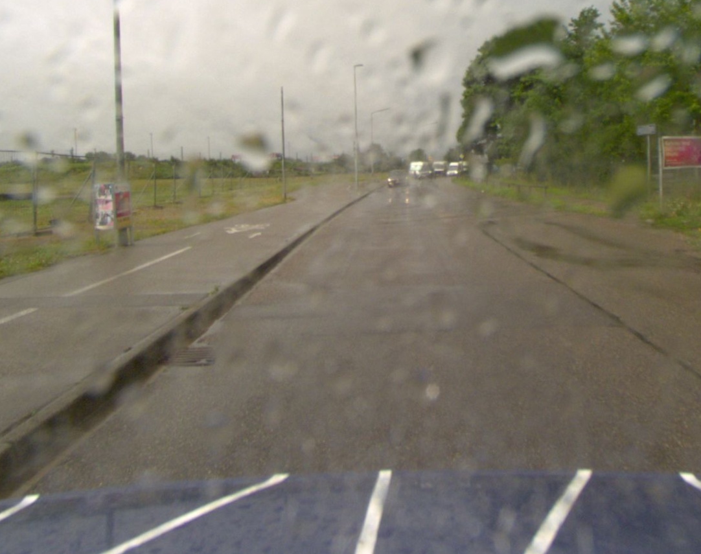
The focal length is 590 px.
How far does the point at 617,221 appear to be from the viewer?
1492cm

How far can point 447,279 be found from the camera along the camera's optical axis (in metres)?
8.64

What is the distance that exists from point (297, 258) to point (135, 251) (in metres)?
3.30

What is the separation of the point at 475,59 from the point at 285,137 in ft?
118

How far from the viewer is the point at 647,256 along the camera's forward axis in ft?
32.5

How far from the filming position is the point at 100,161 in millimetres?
17604

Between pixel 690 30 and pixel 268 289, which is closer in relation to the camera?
pixel 268 289

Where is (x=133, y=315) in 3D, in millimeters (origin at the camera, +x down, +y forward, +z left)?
(364, 6738, 2330)

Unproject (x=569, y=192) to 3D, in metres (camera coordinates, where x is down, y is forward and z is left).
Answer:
(-4.08, 27.33, -10.56)

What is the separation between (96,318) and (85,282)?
94.8 inches

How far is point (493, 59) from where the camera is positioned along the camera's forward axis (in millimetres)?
49957

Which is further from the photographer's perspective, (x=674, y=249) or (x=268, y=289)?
(x=674, y=249)

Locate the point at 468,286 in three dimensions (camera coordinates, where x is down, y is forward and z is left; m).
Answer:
(0.10, 8.04, -1.62)

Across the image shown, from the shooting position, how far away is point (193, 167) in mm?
31034

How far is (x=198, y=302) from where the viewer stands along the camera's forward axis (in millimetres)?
7271

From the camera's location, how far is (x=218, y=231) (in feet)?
50.4

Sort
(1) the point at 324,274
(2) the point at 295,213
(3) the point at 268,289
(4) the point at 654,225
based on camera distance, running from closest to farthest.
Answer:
(3) the point at 268,289, (1) the point at 324,274, (4) the point at 654,225, (2) the point at 295,213

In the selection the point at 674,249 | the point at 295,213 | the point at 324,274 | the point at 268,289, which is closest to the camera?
the point at 268,289

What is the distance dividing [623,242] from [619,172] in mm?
16170

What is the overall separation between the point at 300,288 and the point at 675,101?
63.0 feet

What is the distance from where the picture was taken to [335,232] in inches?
593

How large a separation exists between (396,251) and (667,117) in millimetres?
14363

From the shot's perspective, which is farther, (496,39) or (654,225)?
(496,39)
